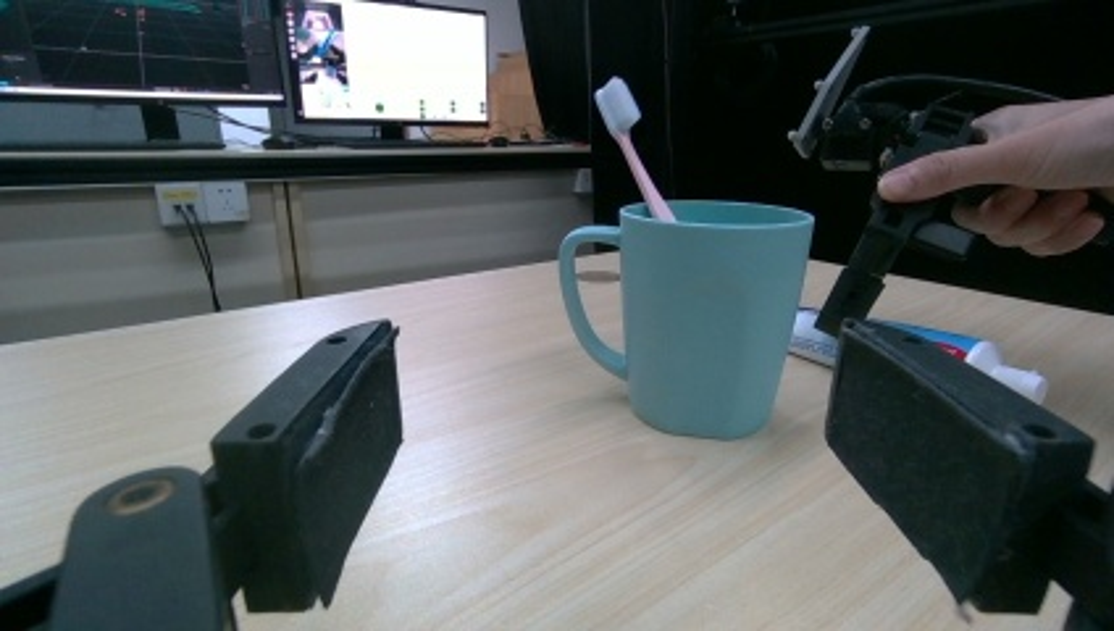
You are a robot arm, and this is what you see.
In a Ken Burns effect going from the tube at (813, 345) to the toothbrush at (616, 103), does the view drift right or left?
left

If the tube at (813, 345) and the teal mug at (713, 266) were lined up directly in front of the lens without changing how far each is from it, which would stay fully visible, the tube at (813, 345) or the teal mug at (713, 266)?
the teal mug

Which wording, closer to or farther from, turns 'the tube at (813, 345) is ___ the lens than the teal mug at (713, 266)' into a correct statement?
farther from

In image coordinates where x increases rightward, what sign, negative or positive, does the horizontal displacement from the tube at (813, 345) to the toothbrush at (616, 103) have?
negative

With a gradient filter shading the lower part of the frame, which of the teal mug at (713, 266) or the toothbrush at (616, 103) receives heavier shading?
the teal mug

